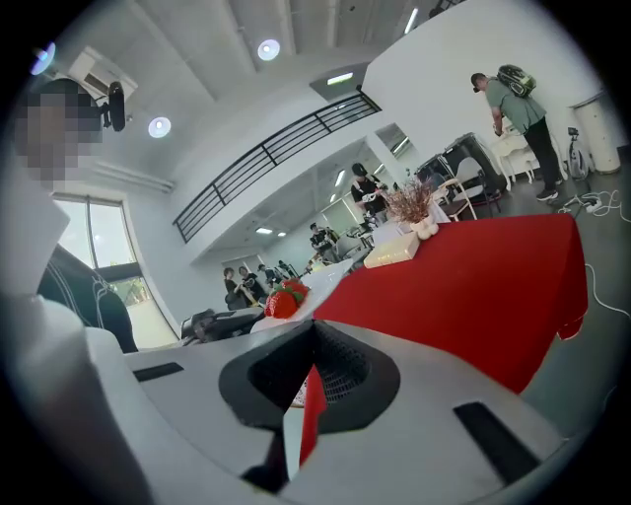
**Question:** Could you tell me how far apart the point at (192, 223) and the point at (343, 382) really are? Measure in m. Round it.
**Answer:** 4.4 m

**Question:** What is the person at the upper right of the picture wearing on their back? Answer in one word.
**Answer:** Backpack

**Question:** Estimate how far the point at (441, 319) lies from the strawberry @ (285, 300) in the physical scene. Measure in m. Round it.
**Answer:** 0.3 m

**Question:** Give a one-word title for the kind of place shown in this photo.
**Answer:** Indoors

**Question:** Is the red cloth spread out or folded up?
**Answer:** The red cloth is spread out, draped over a table.

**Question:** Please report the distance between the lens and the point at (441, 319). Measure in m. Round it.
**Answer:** 0.2 m

